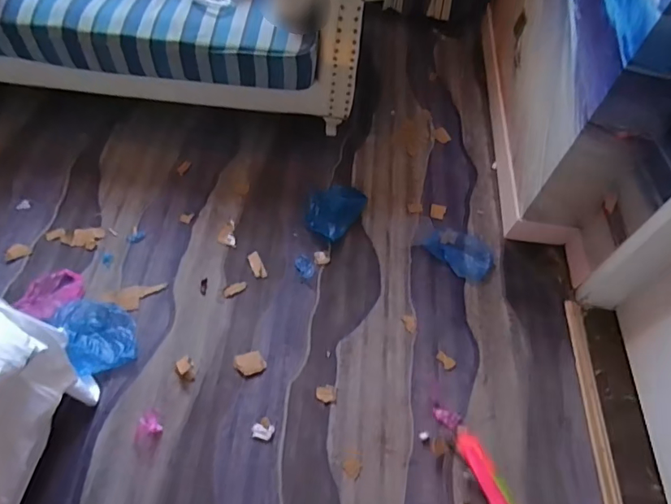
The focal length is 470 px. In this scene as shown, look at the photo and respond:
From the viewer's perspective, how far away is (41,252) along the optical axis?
141.7 cm

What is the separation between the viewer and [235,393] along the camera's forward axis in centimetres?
125.8

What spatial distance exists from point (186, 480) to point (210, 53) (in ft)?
3.879

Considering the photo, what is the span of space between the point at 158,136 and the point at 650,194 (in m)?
1.545

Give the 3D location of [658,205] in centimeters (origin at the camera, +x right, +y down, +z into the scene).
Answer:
(79.0, -11.4, 116.2)

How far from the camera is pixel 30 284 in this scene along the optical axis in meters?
1.352

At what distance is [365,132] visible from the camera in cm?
176.8

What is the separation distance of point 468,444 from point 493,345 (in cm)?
32.0

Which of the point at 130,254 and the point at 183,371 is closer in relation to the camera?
the point at 183,371

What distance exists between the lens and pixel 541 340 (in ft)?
4.526

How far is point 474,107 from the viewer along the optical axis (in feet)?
6.061

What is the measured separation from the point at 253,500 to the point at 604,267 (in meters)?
1.126

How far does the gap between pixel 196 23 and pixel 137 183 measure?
54.3cm

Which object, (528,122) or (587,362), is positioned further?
(528,122)

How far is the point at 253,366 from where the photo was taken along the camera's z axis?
4.214ft

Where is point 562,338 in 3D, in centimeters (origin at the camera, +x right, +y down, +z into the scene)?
(66.2, 25.2, 138.4)

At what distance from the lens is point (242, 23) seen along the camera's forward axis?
1449 mm

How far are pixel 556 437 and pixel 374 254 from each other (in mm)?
714

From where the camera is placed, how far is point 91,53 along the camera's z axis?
145.3 centimetres

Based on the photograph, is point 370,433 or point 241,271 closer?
point 370,433

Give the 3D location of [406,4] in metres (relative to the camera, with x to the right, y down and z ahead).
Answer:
(0.301, -1.047, 2.010)

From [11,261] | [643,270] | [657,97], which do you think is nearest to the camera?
[657,97]

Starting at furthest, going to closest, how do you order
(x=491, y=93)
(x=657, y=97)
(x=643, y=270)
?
(x=491, y=93) > (x=643, y=270) > (x=657, y=97)
